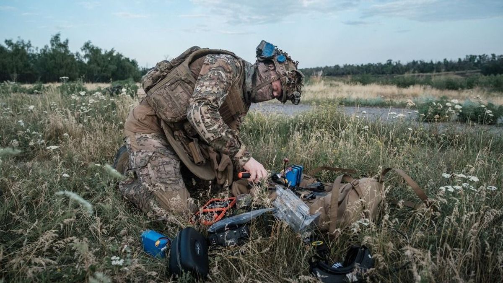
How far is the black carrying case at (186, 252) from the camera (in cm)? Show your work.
Edge pixels: (193, 227), (193, 276)
Physical size: about 34.7 cm
Apparent size = 276 - 227 = 49 px
Focal length: about 350 px
Distance = focal length * physical size / apparent size = 350 * 34.7 / 49 = 247.9 cm
